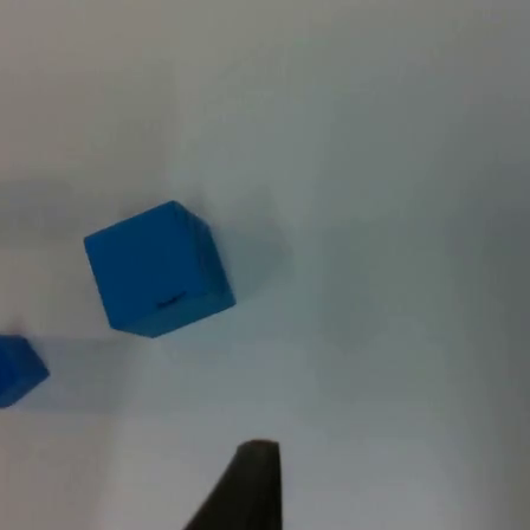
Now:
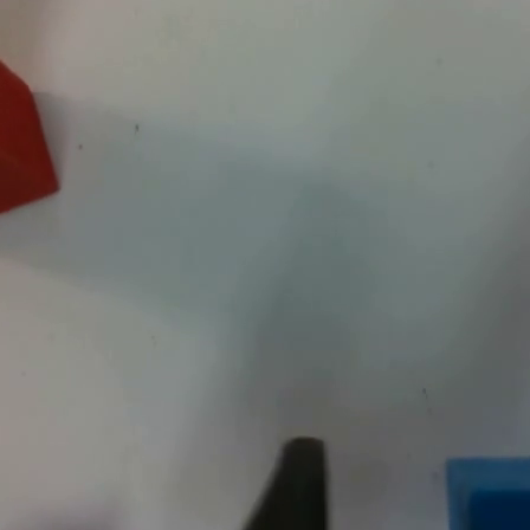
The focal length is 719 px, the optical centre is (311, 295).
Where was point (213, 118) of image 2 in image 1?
[22, 162]
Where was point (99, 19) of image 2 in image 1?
out of view
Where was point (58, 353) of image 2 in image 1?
out of view
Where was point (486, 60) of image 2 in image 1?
[113, 107]
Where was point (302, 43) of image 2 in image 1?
[46, 123]
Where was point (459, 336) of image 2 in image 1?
[129, 208]
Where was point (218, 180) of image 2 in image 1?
[29, 184]
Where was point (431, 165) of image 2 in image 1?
[104, 151]
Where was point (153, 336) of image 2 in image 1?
[22, 248]
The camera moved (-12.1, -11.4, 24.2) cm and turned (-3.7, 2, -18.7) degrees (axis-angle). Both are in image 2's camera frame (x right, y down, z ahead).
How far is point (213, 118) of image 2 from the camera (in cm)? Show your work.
In image 1: (22, 162)
Lens distortion: small
Corrected for the turn = (22, 162) rotated by (3.7, -2, 18.7) degrees = (55, 19)
Shift in x = 55 - 213 = -158 px
Pixels from centre = 55 - 311 = -256 px
Depth = (focal length * move right - pixels from centre * move ahead) / shift = (719 * (-12.1) - (-256) * 24.2) / (-158) = (-8699.9 - (-6195.2)) / (-158) = -2504.7 / (-158) = 15.9 cm
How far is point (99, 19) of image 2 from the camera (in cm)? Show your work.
In image 1: out of view, so can't triangulate
Estimated depth: about 17.2 cm
